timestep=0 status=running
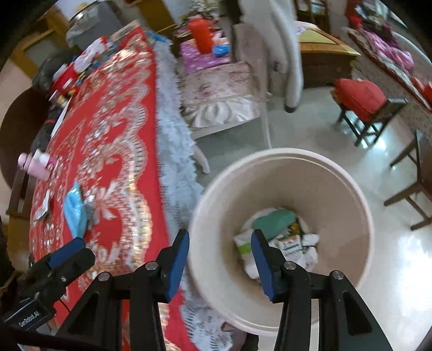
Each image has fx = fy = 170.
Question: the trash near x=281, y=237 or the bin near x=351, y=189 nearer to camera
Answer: The bin.

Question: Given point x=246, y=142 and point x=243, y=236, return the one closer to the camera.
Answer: Point x=243, y=236.

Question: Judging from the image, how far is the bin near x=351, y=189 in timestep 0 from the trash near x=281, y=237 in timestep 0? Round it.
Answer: Approximately 0.23 metres.

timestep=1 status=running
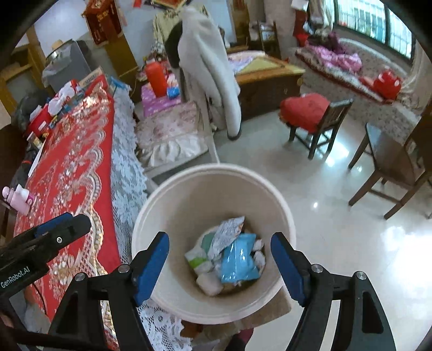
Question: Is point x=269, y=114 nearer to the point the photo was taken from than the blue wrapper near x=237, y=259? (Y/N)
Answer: N.

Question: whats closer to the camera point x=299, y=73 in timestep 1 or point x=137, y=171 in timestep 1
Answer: Point x=137, y=171 in timestep 1.

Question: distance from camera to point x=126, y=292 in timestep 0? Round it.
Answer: Approximately 0.06 metres.

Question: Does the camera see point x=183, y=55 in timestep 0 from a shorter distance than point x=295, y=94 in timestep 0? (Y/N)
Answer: N.

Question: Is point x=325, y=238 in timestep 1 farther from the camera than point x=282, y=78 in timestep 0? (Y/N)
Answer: Y.

